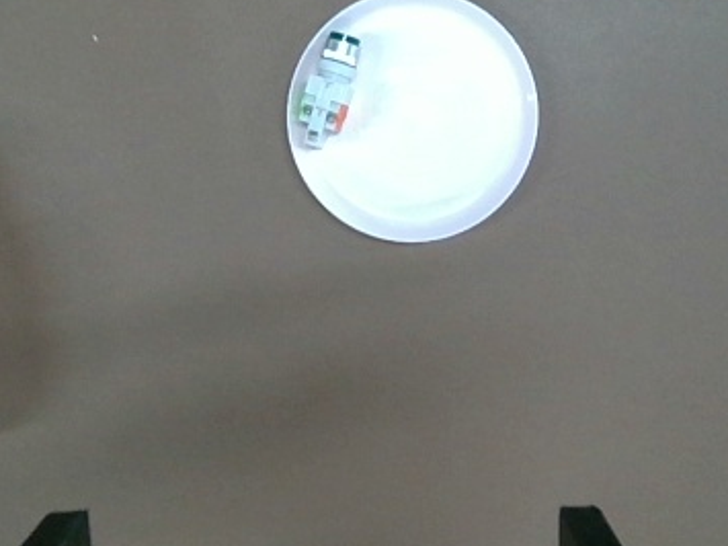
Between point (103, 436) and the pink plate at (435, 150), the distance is 14.0 inches.
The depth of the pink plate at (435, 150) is 23.5 inches.
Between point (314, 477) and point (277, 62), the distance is 13.0 inches.
